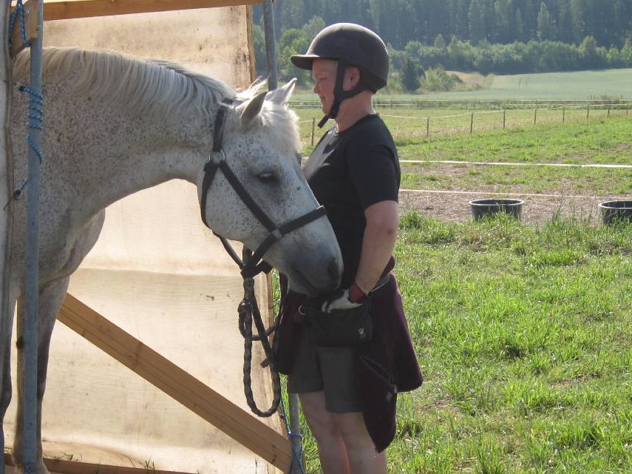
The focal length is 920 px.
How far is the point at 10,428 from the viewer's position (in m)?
4.76

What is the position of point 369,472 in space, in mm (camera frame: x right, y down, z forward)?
(201, 901, 3537)

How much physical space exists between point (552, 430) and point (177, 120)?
9.22 ft

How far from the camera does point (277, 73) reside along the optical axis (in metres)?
4.08

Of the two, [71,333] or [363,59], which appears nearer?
[363,59]

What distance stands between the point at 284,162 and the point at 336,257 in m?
0.39

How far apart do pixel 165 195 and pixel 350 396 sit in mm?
1787

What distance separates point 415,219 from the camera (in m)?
11.4

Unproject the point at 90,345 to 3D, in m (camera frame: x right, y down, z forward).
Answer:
(-1.22, 0.59, 4.91)

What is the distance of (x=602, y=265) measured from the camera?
9.05 meters

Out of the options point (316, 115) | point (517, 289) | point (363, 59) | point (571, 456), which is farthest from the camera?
point (316, 115)

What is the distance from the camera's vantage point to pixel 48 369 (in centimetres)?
498

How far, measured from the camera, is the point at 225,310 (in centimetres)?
471

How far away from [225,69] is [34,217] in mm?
1840

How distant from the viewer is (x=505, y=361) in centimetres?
636

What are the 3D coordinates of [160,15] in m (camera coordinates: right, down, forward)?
(-0.76, -1.09, 4.47)

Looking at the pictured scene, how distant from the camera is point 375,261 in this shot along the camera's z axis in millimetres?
3275

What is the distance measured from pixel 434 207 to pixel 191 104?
427 inches

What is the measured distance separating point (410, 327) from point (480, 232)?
3850 millimetres

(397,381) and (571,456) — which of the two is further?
(571,456)

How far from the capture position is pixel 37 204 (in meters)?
2.82

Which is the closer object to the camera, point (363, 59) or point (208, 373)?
point (363, 59)

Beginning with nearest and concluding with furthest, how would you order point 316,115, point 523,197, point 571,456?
point 571,456 → point 523,197 → point 316,115
